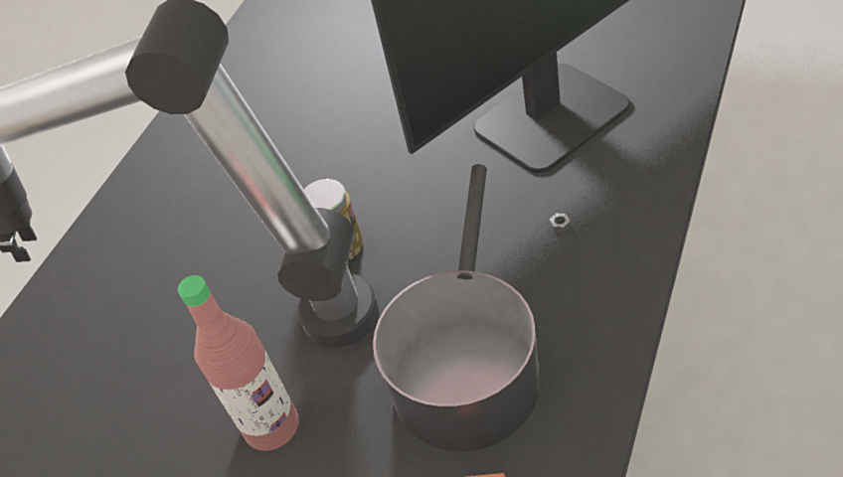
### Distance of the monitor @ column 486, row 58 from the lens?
1.33 m

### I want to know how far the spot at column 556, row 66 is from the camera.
1.47 m

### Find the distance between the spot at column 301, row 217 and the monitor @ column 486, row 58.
0.39 m

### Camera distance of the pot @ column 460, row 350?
1.25 m

